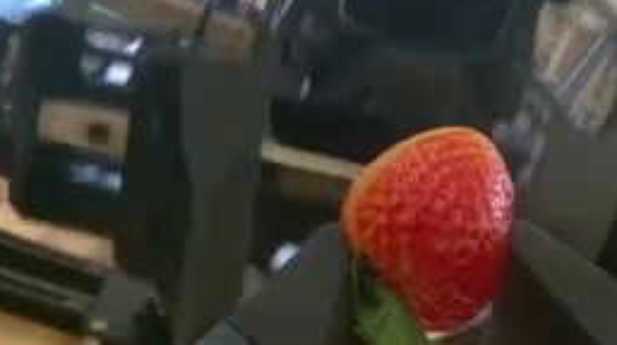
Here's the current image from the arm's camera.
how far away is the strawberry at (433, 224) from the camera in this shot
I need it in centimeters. About 9.2 cm.
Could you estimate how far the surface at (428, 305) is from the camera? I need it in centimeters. Estimated at 9.3 cm.
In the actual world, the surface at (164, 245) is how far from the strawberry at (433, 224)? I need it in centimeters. Best guess: 9.5 cm.
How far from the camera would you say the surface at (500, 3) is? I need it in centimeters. Looks like 18.9 cm.
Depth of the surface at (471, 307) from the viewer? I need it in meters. Around 0.095 m.
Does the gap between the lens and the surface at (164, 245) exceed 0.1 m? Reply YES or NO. YES
